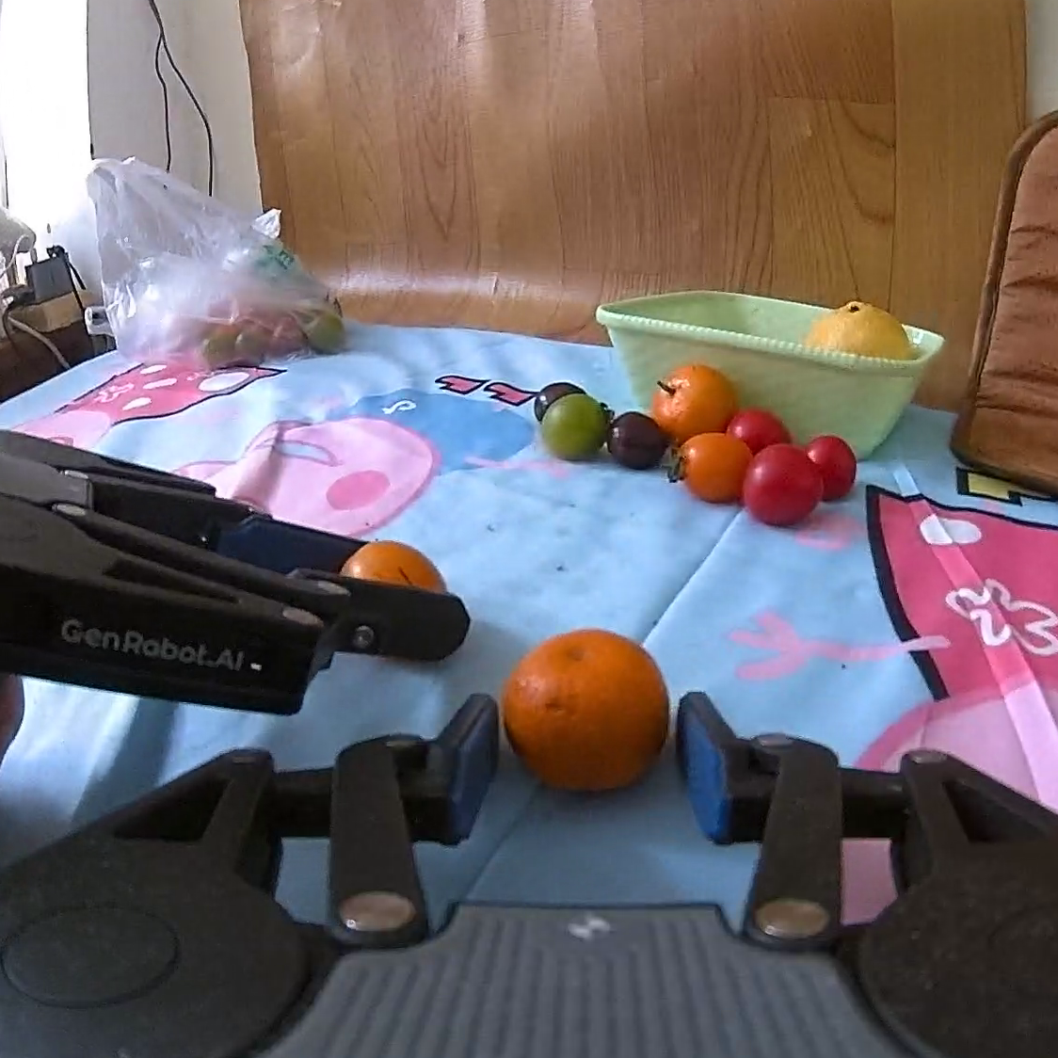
Prompt: If you pan a magnifier upward starting at the photo's bottom edge, which of the orange at (587, 698) or the red tomato at (780, 490) does it pass over first?
Response: the orange

Prompt: Which way, left or right in the camera's view, would the red tomato at (780, 490) move if kicked on the side turned toward the orange at (587, 698)?
Response: right

Prompt: If a wiper moved leftward across the whole photo, which would it pass later, the orange at (587, 698) or the red tomato at (780, 490)?
Response: the orange

